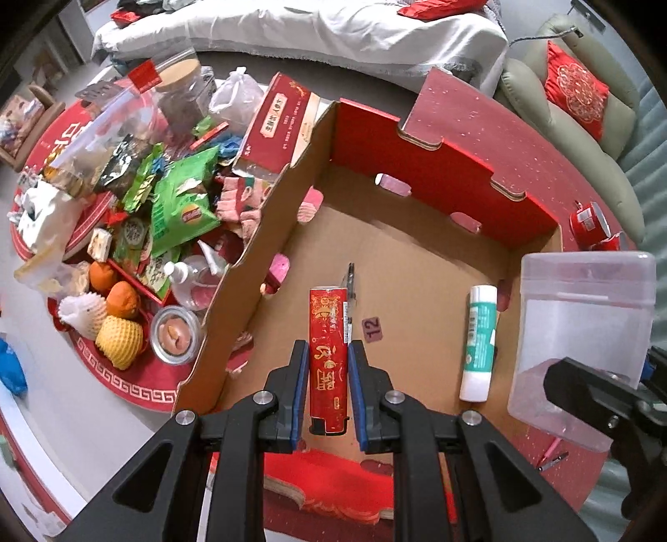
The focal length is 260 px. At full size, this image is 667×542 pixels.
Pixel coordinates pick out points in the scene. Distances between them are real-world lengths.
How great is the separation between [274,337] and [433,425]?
0.167 meters

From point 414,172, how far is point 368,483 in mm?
277

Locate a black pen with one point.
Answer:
(350, 292)

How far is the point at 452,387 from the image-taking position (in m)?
0.214

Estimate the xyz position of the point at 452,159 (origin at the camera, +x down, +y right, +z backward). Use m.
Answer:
(-0.105, 0.105, -0.180)

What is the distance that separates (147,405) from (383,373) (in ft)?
1.609

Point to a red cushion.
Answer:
(575, 87)

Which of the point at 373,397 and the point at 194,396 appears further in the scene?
the point at 194,396

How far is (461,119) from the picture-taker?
0.292m

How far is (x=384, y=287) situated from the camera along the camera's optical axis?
22.9 cm

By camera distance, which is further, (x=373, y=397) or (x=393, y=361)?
(x=393, y=361)

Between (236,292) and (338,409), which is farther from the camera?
(236,292)

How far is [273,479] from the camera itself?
0.128m

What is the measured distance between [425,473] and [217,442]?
2.37 inches

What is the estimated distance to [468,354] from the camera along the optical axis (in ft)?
0.677

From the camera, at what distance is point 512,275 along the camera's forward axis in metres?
0.232

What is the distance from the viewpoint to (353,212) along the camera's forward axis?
0.242m

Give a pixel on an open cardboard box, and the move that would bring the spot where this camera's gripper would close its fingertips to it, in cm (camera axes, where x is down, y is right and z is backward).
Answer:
(421, 267), offset (-5.1, 9.1, -10.5)

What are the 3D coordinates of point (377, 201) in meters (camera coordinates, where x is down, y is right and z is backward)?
(-0.084, 0.050, -0.247)

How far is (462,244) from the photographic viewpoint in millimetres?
245
